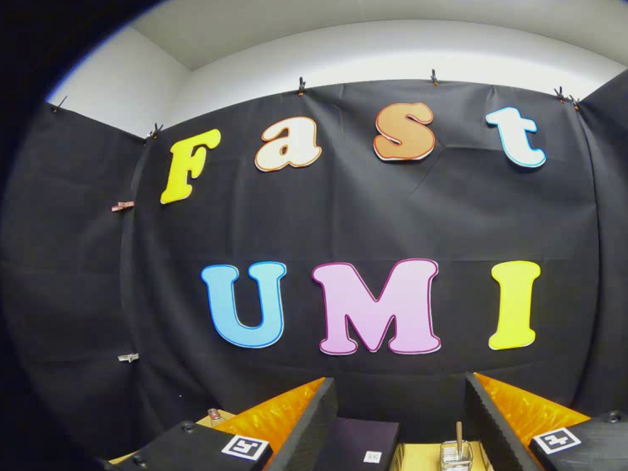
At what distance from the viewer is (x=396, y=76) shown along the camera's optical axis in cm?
84.2

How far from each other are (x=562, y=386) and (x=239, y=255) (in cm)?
122.2

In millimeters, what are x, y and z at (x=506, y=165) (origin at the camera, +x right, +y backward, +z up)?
(564, -649, 267)

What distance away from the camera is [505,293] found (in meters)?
0.60

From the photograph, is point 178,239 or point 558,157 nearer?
point 558,157

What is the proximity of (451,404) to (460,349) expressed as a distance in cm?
22.7

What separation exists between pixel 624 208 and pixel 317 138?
109.9 cm

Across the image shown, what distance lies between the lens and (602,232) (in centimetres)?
50.6

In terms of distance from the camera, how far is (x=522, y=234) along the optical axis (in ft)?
1.99

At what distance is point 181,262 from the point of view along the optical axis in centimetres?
95.9

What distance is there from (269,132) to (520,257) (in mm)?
960

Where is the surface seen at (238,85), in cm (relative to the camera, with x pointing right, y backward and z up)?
(-44.2, -107.9, 82.2)

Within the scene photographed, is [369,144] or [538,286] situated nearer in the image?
[538,286]

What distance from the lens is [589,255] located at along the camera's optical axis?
1.690ft

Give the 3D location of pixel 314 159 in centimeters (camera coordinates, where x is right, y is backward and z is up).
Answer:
(-1.1, -84.2, 27.5)

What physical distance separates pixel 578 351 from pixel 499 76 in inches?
49.75

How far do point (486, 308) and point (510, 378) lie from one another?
0.958 ft

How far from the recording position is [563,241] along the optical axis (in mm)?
557

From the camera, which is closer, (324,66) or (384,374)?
(384,374)

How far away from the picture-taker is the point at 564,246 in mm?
554

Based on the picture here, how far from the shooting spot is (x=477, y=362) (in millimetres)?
589
